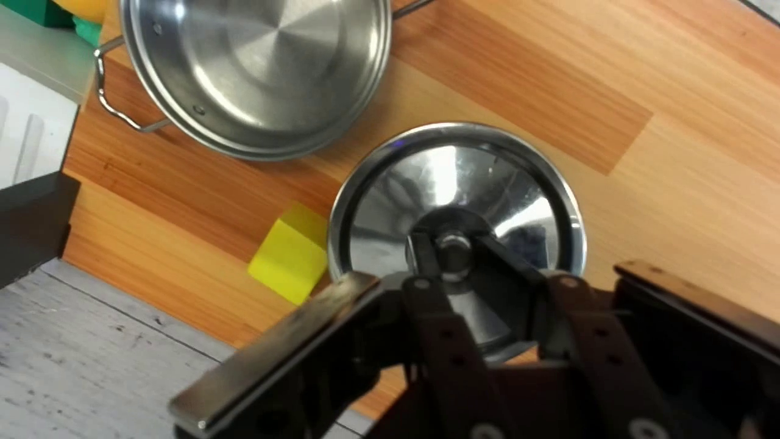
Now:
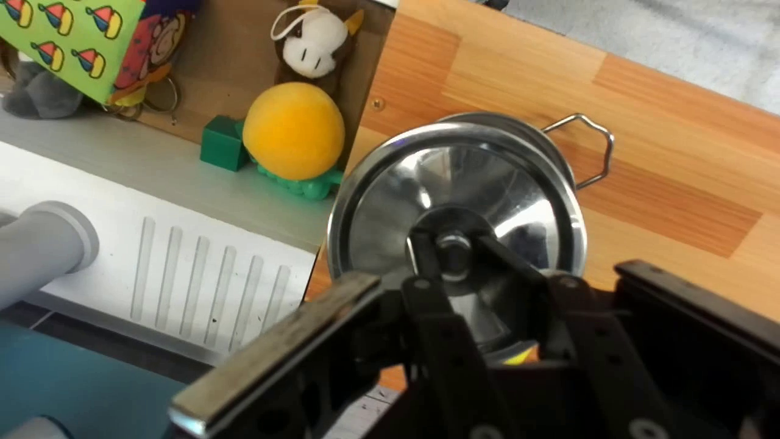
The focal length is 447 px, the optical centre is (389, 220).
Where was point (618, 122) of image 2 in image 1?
out of view
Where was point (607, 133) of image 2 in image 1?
out of view
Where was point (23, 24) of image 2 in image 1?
out of view
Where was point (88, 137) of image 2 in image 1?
out of view
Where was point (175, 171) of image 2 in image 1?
out of view
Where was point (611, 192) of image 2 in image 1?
[462, 56]
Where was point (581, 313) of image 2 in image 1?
on the gripper
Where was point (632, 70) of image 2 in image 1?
out of view
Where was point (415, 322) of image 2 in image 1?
on the gripper
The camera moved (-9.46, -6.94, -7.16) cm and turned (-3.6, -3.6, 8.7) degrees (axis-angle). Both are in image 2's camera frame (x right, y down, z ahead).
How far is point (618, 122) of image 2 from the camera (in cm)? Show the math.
Match in image 1: out of view, so can't triangulate
Depth ≈ 23.8 cm
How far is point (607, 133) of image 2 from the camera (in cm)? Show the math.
Match in image 1: out of view, so can't triangulate
Depth ≈ 23.9 cm
